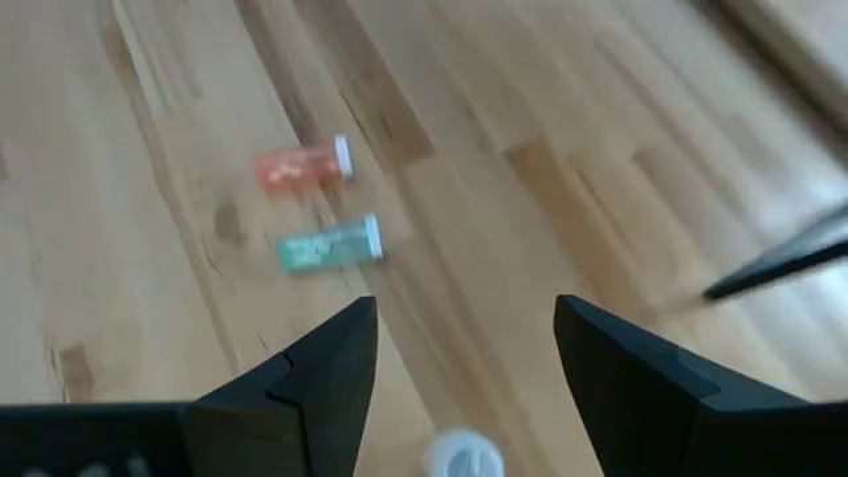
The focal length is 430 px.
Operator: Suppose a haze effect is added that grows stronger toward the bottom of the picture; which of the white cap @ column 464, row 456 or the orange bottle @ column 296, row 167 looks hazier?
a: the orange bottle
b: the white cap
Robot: b
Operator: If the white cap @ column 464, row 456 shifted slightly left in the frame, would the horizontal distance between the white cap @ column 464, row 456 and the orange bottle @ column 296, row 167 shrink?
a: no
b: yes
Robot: b
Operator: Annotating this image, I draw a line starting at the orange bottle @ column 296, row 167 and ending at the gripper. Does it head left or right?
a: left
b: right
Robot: b
